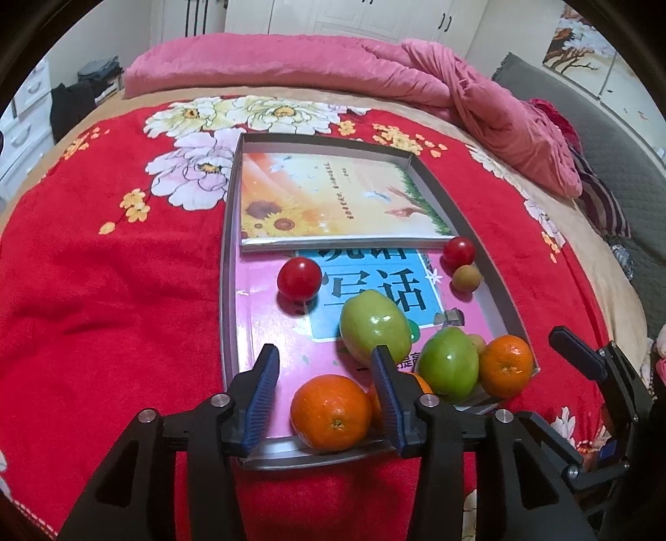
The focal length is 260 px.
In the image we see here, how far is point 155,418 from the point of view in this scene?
0.062 meters

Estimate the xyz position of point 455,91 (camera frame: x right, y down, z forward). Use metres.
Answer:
(0.371, -0.563, 0.520)

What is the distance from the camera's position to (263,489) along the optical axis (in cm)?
10.6

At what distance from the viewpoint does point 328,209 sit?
0.730 ft

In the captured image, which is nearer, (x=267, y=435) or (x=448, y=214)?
(x=267, y=435)

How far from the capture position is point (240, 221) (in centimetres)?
19.1

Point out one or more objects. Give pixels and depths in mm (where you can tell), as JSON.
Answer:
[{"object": "orange", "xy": [331, 412], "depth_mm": 105}, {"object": "small red fruit", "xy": [459, 251], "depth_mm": 214}, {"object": "grey tray", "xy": [228, 291]}, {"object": "red tomato", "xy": [299, 279], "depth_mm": 157}, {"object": "pink duvet", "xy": [333, 63]}, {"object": "sunflower book", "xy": [333, 200], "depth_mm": 233}]

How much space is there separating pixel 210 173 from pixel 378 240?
0.603 feet

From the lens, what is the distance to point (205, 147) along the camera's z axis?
0.251 metres

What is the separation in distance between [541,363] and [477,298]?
0.355 feet

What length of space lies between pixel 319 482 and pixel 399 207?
0.248 metres

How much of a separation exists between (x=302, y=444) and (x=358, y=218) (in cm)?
18.4

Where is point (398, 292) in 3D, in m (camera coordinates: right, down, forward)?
(0.056, 0.006, 0.199)

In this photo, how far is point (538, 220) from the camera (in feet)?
1.097

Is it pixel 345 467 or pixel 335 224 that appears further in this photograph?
pixel 335 224

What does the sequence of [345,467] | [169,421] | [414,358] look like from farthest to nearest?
[414,358], [345,467], [169,421]

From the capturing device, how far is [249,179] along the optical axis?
0.226 meters

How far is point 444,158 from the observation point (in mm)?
353
